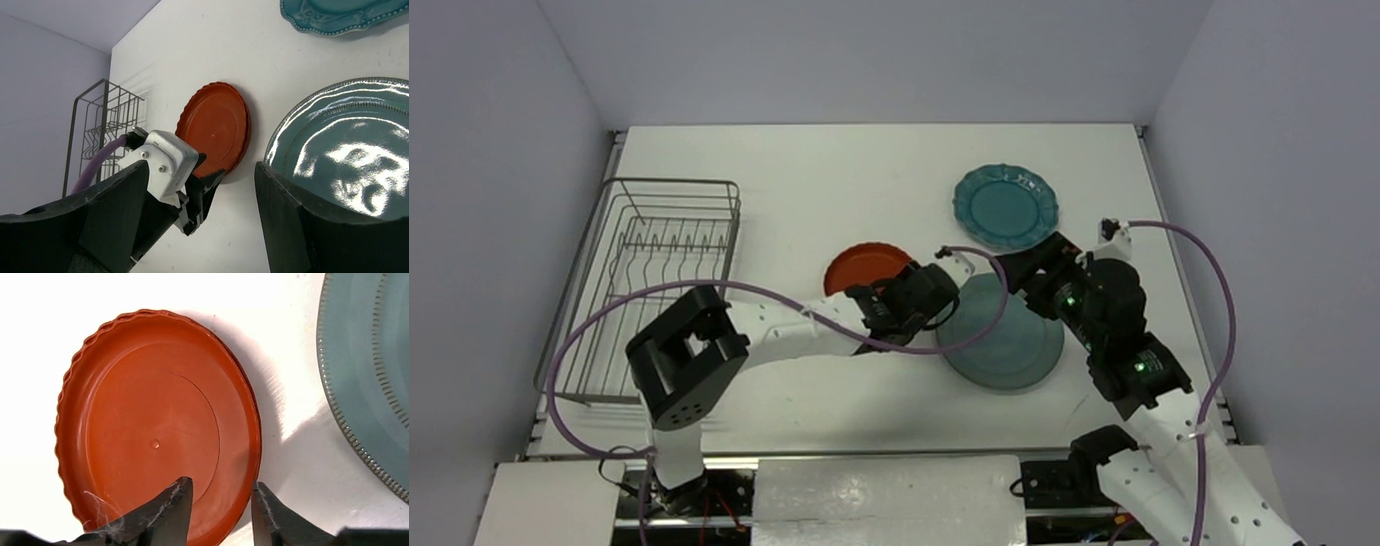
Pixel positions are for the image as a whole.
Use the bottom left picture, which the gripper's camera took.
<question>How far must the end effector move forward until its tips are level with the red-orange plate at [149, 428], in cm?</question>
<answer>approximately 7.4 cm</answer>
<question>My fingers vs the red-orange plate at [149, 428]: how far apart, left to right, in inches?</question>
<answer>2.3 in to the left</answer>
